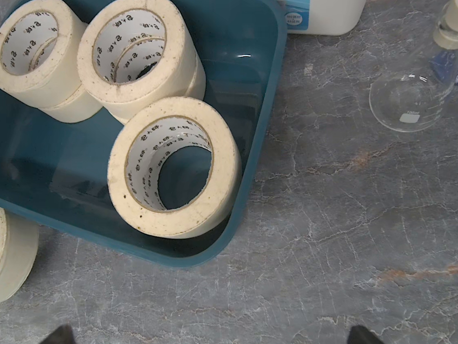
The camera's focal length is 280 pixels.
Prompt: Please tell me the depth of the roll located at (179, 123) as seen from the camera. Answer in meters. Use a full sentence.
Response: In camera coordinates, the roll located at (179, 123) has a depth of 0.250 meters.

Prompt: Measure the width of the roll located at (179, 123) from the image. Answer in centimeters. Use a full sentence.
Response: In reality, the roll located at (179, 123) is 11.8 centimeters wide.

